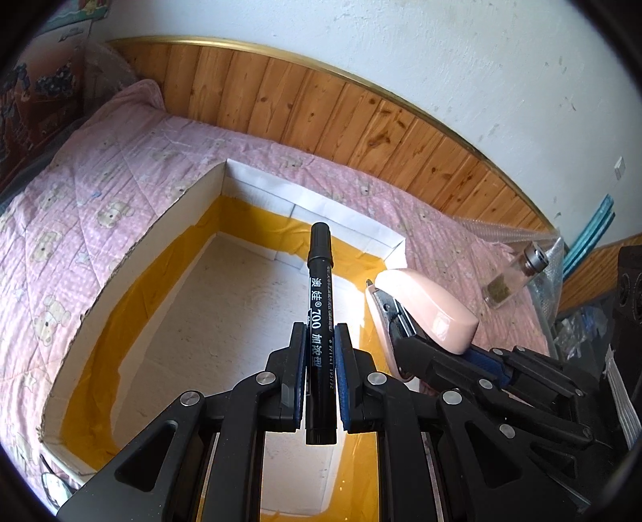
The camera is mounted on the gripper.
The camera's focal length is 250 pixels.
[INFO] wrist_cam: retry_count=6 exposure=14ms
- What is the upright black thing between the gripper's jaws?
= A marker pen
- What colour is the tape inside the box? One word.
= Yellow
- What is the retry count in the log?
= The retry count is 6.
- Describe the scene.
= A black gripper holds an upright pen above an open white box lined with tape. The box rests on a patterned quilt, with a pale pink rounded object and a small clear container to the right. Behind them are wooden panelling and a pale wall.
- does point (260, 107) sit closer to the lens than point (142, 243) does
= nope
